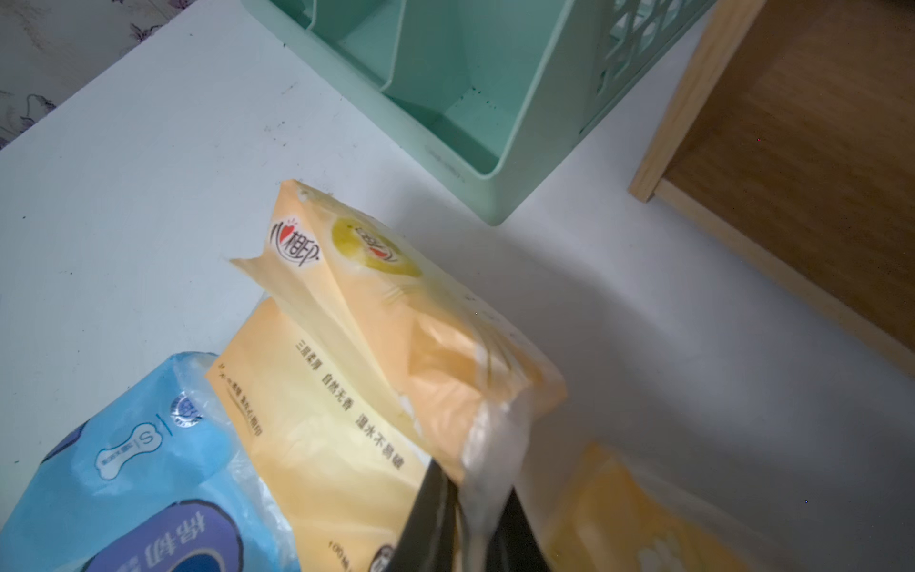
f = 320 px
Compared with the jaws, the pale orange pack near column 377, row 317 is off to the left.
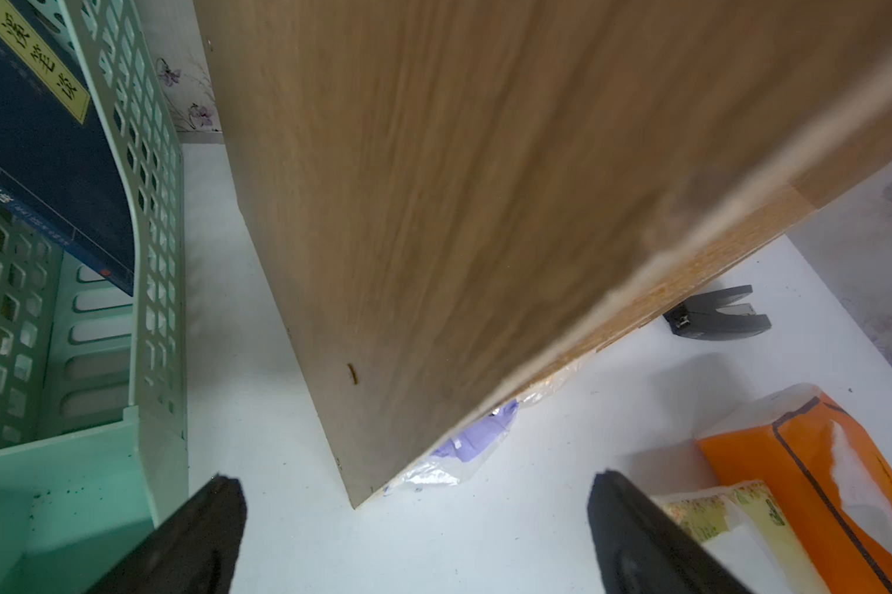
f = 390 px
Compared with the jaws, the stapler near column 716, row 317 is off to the right.
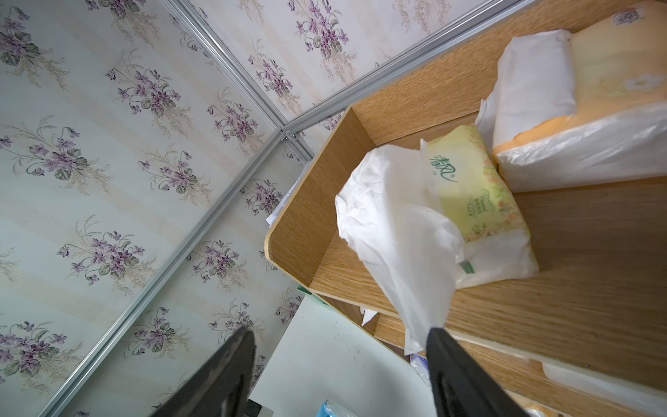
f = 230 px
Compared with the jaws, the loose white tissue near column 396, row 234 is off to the right.
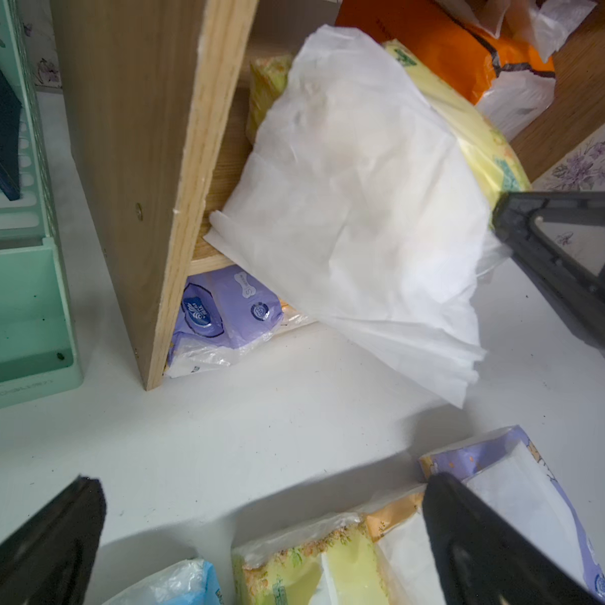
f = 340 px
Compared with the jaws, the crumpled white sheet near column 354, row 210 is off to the right.
